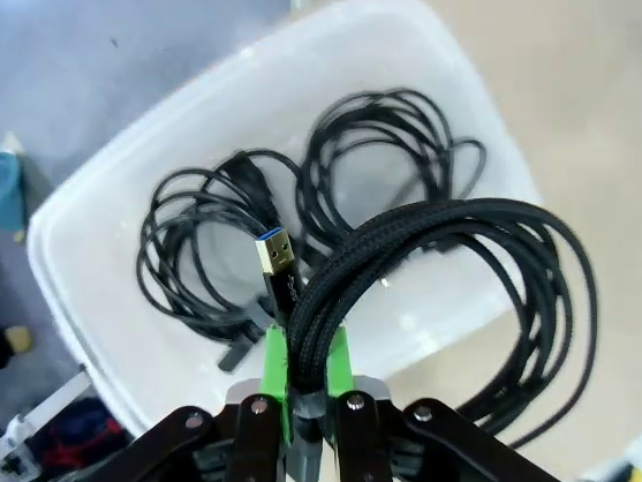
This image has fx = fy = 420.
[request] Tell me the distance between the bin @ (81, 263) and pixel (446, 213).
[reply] 294 millimetres
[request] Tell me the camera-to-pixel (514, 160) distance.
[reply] 229 millimetres
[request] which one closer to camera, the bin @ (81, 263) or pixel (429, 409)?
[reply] pixel (429, 409)
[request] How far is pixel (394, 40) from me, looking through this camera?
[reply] 300 millimetres
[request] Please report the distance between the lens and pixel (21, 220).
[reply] 1288 millimetres
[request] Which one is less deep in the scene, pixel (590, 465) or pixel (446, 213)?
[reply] pixel (446, 213)
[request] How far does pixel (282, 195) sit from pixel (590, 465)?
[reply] 483 millimetres
